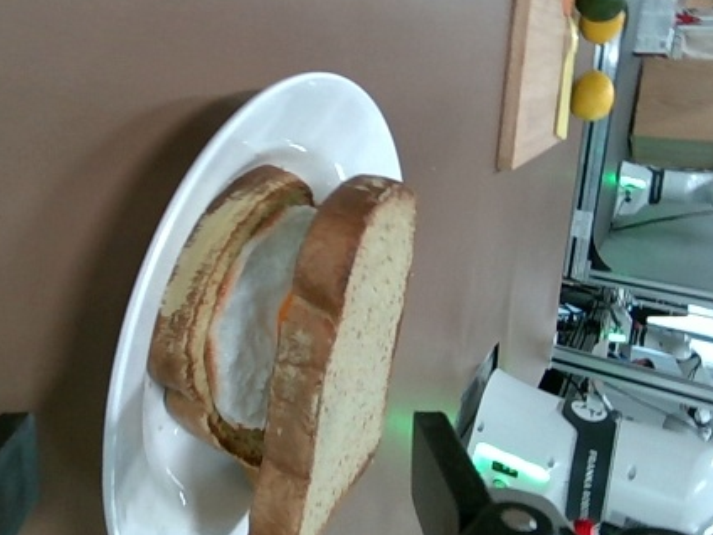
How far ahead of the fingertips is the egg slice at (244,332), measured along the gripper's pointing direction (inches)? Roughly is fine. 3 in or so.
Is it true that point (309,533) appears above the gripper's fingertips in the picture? No.
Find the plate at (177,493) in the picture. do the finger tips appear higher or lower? The finger tips are higher in the picture.
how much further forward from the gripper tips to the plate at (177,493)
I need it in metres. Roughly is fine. Close to 0.08 m.
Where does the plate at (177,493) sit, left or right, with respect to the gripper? I'd say left.
